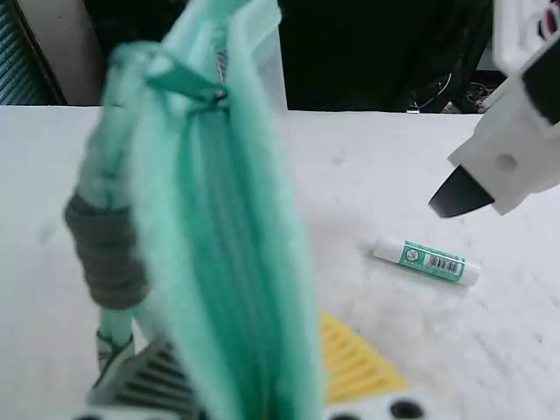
more distant: point [14, 260] or point [174, 407]: point [14, 260]
depth of point [446, 323]: 0.294 m
point [320, 91] camera depth: 0.660 m
point [405, 368]-to-point [332, 250] depth gap: 0.076 m
